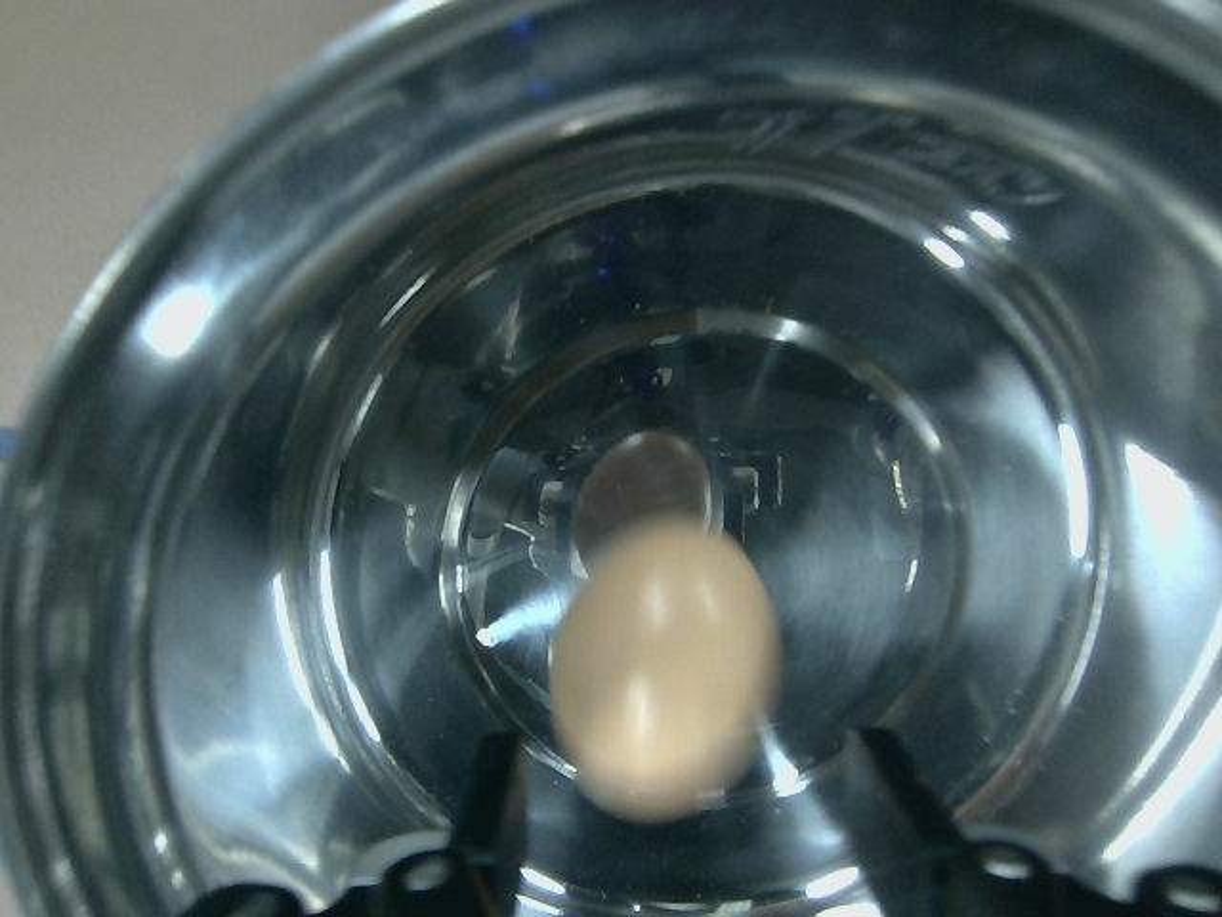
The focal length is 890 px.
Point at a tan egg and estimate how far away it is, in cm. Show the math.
Position in the image: (669, 644)
Endpoints: (563, 621), (759, 720)
Size in the image = sqrt((759 - 563)^2 + (720 - 621)^2) = 220 px
Actual size ≈ 4.5 cm
Depth = focal length * actual size / size in the image = 890 * 4.5 / 220 = 18.2 cm
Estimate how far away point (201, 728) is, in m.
0.17
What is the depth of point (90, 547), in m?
0.14
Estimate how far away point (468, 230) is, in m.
0.18
